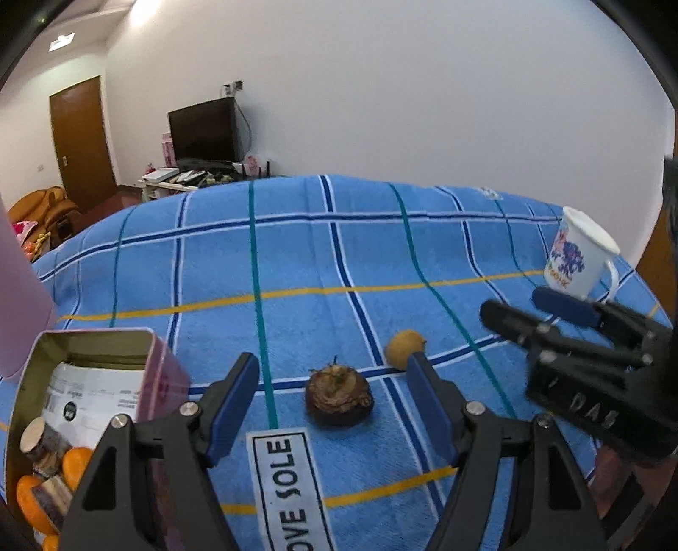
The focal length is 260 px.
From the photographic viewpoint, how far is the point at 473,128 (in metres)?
0.824

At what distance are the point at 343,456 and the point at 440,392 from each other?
7.6 cm

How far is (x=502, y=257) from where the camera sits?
0.268m

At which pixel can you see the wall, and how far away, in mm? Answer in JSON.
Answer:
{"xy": [424, 93], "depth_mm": 828}

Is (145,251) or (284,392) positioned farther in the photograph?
(145,251)

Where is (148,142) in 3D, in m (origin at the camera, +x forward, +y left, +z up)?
(1.873, 1.935, 1.549)

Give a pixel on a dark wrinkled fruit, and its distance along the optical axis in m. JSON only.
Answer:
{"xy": [340, 395], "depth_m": 0.133}

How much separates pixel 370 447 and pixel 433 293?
0.484 ft

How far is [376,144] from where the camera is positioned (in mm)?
1089

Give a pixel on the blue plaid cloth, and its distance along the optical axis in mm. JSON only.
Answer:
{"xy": [296, 262], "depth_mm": 231}

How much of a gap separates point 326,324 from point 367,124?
1.190 metres

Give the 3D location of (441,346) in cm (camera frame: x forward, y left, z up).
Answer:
(18.0, -8.2, -4.3)

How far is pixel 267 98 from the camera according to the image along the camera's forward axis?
1.158 metres

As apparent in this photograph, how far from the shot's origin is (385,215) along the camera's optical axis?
25.3 centimetres

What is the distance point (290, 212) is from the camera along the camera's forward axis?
241 mm

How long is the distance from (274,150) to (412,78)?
89.3 centimetres

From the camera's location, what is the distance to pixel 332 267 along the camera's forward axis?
23.5 centimetres

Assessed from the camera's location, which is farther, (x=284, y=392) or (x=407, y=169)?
(x=407, y=169)

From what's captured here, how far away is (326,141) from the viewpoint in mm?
1192
